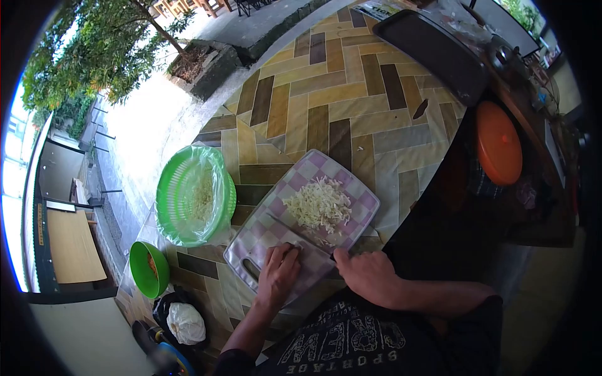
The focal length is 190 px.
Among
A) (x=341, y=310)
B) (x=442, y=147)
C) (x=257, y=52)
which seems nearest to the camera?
(x=341, y=310)

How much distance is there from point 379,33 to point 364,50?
0.370 ft

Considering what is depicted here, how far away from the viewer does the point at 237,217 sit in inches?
18.39

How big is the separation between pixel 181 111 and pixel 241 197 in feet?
7.310

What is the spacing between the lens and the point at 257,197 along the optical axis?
46.0 centimetres

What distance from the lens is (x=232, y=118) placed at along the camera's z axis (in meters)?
0.525

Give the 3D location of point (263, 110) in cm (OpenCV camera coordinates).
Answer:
(-9.9, -20.3, 50.8)

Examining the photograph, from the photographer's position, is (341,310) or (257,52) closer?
(341,310)

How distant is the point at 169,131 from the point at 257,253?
94.41 inches

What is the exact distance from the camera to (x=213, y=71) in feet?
5.609

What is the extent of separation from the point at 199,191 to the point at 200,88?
1.856m

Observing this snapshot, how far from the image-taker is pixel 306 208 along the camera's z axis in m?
0.404

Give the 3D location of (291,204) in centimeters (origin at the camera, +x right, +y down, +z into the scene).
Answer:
(-1.7, 4.8, 42.1)

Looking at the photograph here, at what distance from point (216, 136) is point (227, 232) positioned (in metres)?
0.290

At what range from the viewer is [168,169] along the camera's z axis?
40.2 cm

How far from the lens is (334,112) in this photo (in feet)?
1.522

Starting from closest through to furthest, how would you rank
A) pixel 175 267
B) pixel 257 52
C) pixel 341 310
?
1. pixel 341 310
2. pixel 175 267
3. pixel 257 52

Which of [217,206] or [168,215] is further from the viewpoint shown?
[168,215]

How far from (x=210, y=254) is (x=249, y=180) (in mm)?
234

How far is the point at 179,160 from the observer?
0.401 m

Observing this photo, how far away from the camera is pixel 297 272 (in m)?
0.383

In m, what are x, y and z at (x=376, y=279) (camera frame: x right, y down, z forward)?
(0.130, 0.162, 0.277)

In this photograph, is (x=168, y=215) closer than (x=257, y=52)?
Yes
